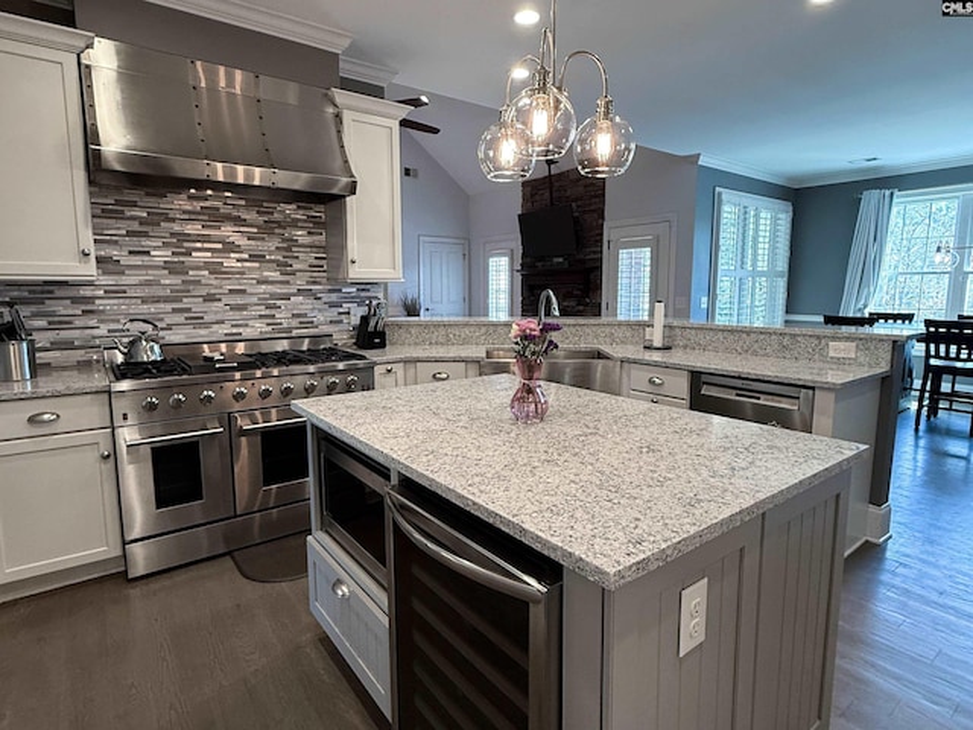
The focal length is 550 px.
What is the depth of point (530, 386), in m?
1.755
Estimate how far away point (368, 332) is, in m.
3.781
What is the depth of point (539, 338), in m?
1.686
